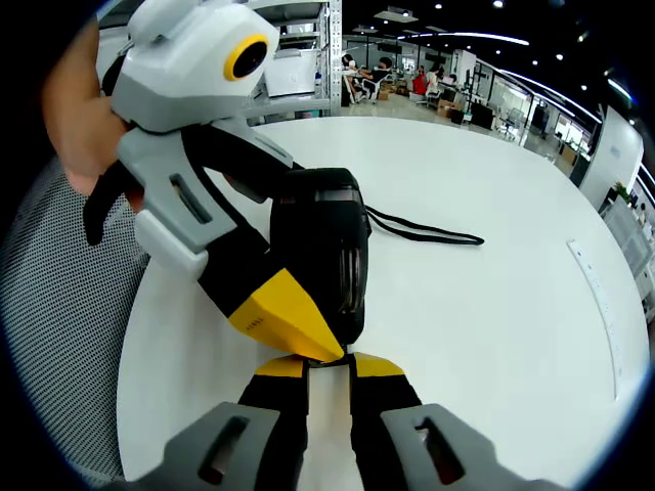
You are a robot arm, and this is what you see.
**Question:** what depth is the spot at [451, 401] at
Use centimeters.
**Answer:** Roughly 9.6 centimeters.

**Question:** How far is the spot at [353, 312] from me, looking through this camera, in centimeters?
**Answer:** Roughly 10.3 centimeters.

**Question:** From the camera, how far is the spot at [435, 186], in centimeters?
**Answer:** Roughly 24.0 centimeters.

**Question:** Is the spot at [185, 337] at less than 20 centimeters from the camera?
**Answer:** Yep.

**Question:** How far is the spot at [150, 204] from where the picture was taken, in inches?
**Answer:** Roughly 2.1 inches.

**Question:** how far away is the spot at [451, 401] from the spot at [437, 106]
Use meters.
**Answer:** Roughly 4.460 meters.

